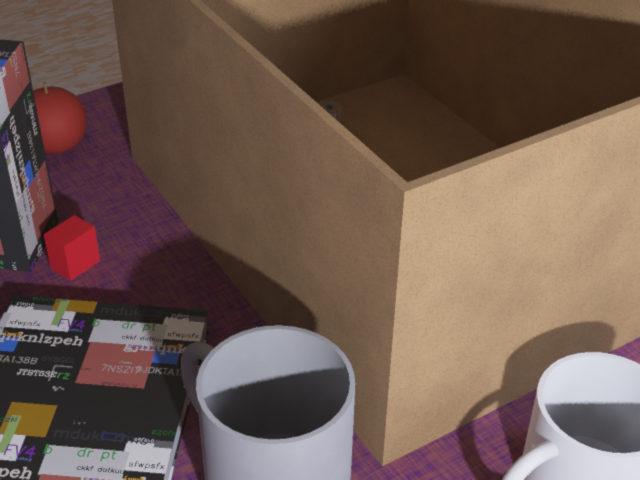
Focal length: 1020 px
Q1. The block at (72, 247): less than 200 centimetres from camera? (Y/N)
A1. Y

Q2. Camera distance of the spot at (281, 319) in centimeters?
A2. Roughly 72.4 centimetres

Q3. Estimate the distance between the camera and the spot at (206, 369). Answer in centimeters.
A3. Roughly 58.4 centimetres

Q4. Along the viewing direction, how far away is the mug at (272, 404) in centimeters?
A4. Roughly 64.9 centimetres

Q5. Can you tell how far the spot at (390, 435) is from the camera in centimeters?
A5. Roughly 63.8 centimetres

